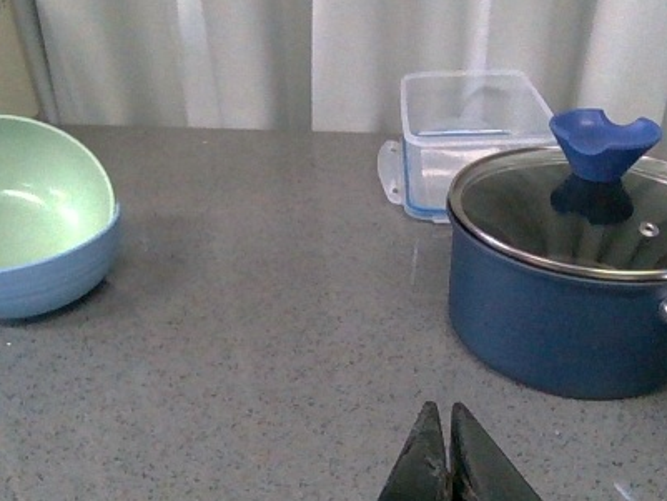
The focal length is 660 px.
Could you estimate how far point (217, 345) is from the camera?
0.428m

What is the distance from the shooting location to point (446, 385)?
0.386 meters

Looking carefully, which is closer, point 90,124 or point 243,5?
point 243,5

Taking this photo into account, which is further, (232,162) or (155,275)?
(232,162)

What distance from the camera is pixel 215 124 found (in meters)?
0.801

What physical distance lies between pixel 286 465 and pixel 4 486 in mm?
141

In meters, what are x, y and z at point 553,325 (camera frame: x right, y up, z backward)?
(0.119, -0.041, -0.351)

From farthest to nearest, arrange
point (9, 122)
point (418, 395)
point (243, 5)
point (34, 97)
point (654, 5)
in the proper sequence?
point (34, 97)
point (243, 5)
point (654, 5)
point (9, 122)
point (418, 395)

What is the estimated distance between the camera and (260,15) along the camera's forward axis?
0.736 meters

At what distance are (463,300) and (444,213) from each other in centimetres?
17.1

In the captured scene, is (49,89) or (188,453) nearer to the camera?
(188,453)

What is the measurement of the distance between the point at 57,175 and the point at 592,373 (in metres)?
0.399

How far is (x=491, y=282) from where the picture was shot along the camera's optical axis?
36.6cm

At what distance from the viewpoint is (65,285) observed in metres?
0.452

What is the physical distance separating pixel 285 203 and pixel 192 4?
0.909 feet

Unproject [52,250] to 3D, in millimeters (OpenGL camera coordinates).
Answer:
(-204, 0, -494)

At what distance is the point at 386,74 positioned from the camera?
747 millimetres

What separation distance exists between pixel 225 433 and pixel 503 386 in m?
0.161

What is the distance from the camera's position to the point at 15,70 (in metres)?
0.744

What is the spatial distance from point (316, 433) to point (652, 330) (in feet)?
0.618

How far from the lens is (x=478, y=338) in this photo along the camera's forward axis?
39.3 centimetres

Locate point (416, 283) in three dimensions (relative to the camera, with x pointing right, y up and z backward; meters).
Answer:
(0.061, -0.025, -0.483)

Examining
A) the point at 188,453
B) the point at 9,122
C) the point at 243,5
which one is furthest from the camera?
the point at 243,5
